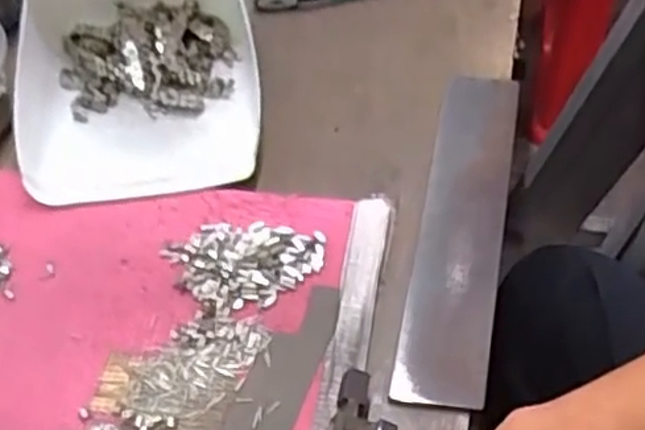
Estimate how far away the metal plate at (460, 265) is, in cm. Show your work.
Edge pixels: (481, 78), (433, 408)
Actual span ≈ 20.0 cm
Span in pixels = √((481 - 433)² + (408 - 78)²) = 333 px
Focal length ≈ 820 px
Depth = focal length × actual span / span in pixels = 820 × 20.0 / 333 = 49.2 cm
